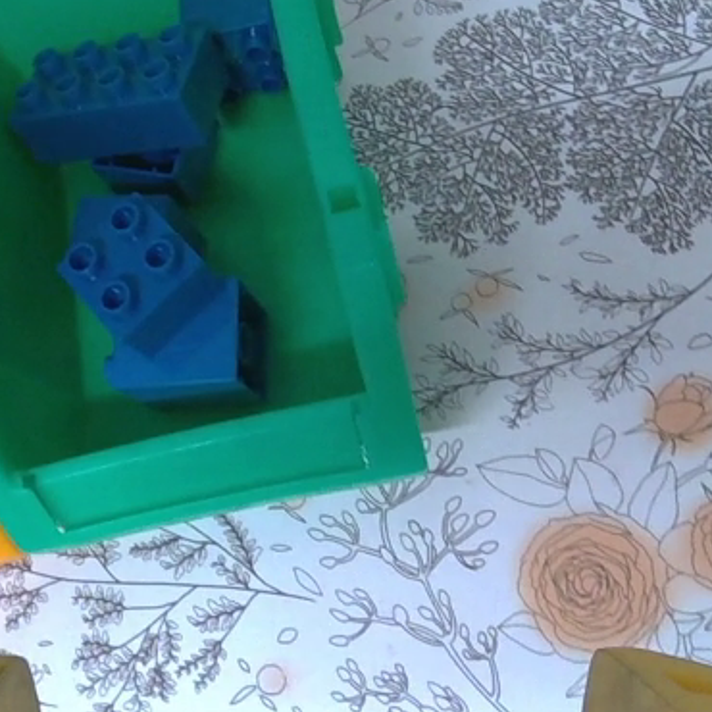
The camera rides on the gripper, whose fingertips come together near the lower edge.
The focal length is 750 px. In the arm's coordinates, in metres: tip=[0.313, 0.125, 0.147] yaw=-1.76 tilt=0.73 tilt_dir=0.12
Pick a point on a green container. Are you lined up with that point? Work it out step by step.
Green container: pixel (203, 489)
Spot straight below the gripper: (428, 634)
Error right in the image ≈ -0.053 m
Error up in the image ≈ 0.040 m
Image right, in the arm's axes = (cos(yaw), sin(yaw)) = (cos(-1.76), sin(-1.76)) = (-0.188, -0.982)
Image up, in the arm's axes = (-sin(yaw), cos(yaw)) = (0.982, -0.188)
Move = error right * image right + error up * image up = -0.053 * (-0.188, -0.982) + 0.040 * (0.982, -0.188) = (0.049, 0.045) m
Target = tip + move = (0.313, 0.125) + (0.049, 0.045) = (0.362, 0.170) m
Distance to move = sqrt(0.049^2 + 0.045^2) = 0.067 m
Lined up (within 0.02 m)? 0.067 >= 0.02, so no
